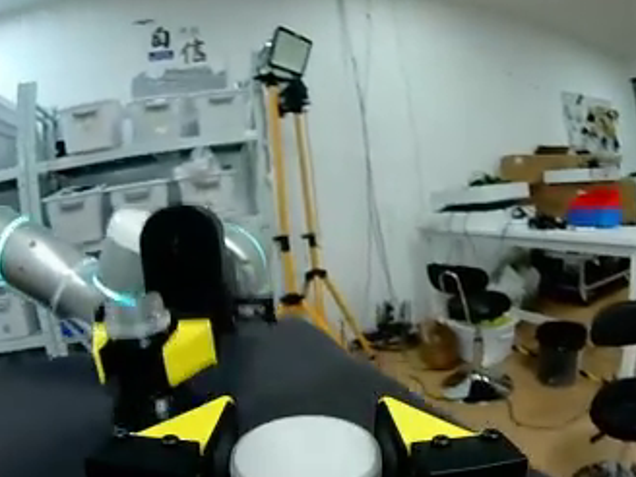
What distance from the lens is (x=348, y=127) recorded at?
248.5cm

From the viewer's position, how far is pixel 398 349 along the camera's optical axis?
236.8 cm

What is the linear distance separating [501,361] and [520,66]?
245.8 cm

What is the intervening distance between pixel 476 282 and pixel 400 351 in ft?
3.043

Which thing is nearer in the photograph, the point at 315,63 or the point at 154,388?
the point at 154,388

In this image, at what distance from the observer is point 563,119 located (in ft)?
10.219

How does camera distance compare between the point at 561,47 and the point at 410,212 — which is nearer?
the point at 410,212

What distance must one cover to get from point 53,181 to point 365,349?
198.5 centimetres

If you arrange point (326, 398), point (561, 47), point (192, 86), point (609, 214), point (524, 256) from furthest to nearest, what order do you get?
point (561, 47)
point (524, 256)
point (192, 86)
point (609, 214)
point (326, 398)

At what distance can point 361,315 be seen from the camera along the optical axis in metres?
2.548

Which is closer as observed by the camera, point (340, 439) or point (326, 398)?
point (340, 439)

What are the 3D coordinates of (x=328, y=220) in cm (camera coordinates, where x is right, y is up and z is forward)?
(6.4, 11.1, 245.9)

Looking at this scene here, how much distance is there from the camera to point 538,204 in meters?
2.430

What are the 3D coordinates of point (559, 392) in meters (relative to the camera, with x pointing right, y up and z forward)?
(1.087, -0.666, 1.501)

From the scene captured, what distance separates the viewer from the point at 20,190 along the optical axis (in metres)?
1.400

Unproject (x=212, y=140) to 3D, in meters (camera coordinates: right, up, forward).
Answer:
(-0.492, 0.464, 1.839)

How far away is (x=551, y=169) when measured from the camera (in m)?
2.635

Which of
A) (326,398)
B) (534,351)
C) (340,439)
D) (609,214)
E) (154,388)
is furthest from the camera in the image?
(534,351)

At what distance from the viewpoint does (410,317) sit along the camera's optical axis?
2.663m

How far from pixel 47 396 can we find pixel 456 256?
7.426ft

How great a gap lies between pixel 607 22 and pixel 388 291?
3340 millimetres

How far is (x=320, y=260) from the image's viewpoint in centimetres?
244.8

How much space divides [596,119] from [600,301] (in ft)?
6.645
